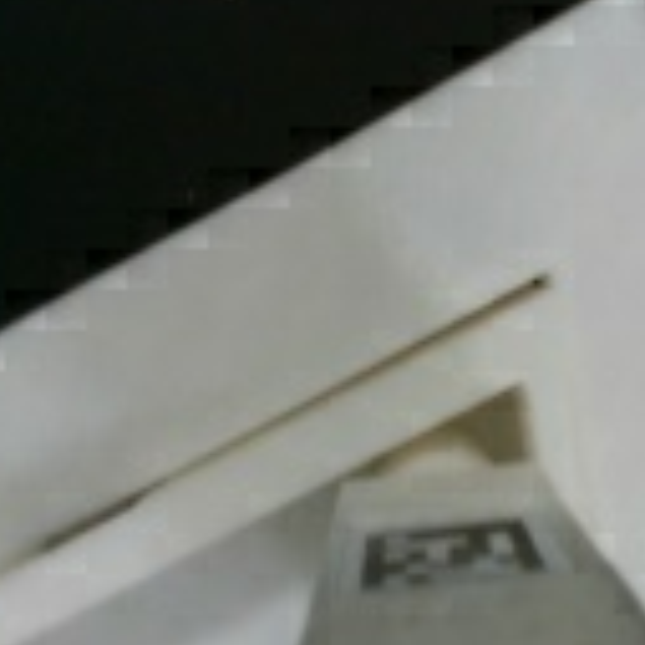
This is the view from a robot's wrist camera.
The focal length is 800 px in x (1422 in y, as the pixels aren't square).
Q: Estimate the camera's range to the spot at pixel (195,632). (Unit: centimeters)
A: 16.0 cm
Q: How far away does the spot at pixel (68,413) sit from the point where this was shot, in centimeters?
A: 13.5 cm
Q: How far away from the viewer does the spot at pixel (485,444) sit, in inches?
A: 5.1 in
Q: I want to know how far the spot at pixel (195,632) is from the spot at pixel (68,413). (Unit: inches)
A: 1.6 in
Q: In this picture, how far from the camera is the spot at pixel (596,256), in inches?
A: 4.7 in
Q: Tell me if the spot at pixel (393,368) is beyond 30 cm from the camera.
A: no
